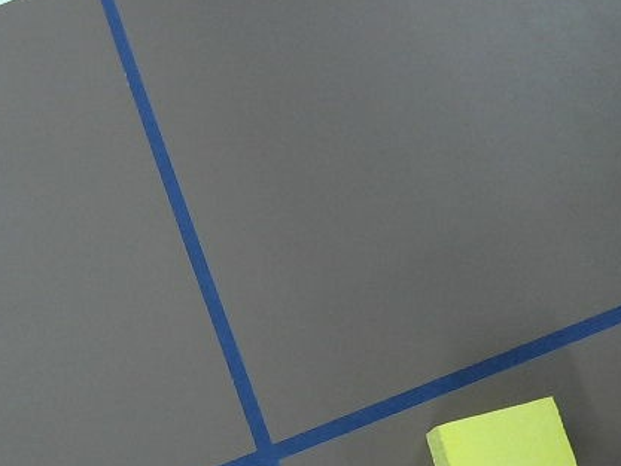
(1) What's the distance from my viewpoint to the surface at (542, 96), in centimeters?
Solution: 49.2 centimeters
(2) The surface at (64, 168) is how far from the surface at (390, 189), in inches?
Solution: 9.1 inches
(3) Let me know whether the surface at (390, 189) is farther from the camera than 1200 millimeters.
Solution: no
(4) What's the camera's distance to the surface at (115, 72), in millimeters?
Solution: 516 millimeters
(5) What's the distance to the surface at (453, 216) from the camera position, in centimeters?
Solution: 46.5 centimeters
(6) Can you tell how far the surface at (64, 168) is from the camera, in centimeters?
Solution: 49.1 centimeters
